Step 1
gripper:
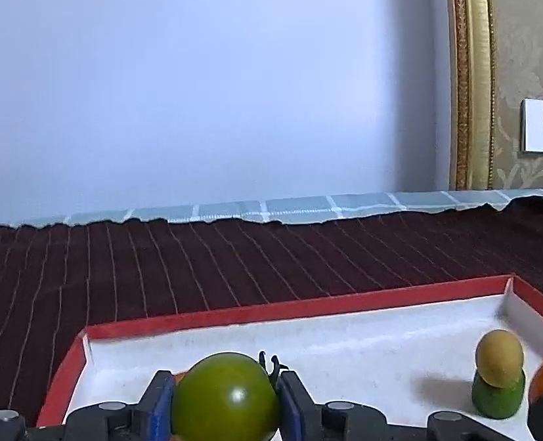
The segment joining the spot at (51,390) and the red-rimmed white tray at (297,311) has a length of 0.161 meters.
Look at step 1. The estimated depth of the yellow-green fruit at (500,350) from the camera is 0.230 meters.
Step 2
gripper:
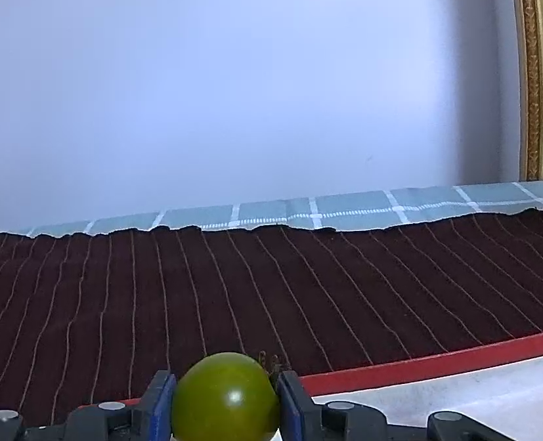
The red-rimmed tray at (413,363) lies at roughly 0.230 meters from the camera.
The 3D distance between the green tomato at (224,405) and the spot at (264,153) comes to 0.715 meters.
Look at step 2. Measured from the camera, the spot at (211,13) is 0.747 meters away.
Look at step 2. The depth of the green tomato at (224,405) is 0.125 meters.
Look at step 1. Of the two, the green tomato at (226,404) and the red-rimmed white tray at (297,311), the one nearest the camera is the green tomato.
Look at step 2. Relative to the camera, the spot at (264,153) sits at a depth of 0.821 meters.
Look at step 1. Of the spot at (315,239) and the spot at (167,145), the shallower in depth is the spot at (315,239).
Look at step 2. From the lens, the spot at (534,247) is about 0.402 meters away.
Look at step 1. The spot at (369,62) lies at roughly 0.845 meters from the camera.
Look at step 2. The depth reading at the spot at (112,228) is 0.552 meters.
